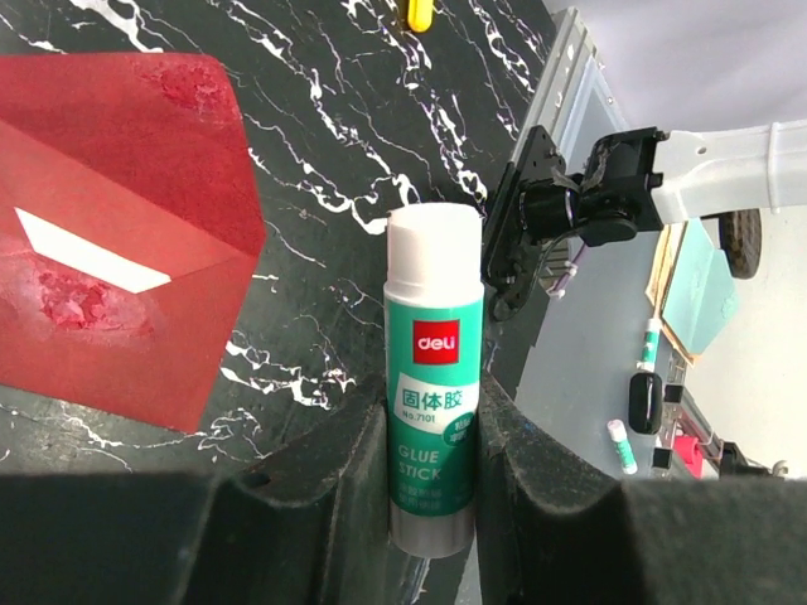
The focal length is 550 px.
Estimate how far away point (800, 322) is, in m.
2.28
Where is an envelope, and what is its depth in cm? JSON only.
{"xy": [91, 226], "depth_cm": 26.9}
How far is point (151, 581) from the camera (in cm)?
3.1
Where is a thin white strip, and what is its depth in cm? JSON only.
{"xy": [58, 245], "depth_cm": 25.7}
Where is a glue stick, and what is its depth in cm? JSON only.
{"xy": [433, 289], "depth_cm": 9.8}
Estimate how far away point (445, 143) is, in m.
0.48
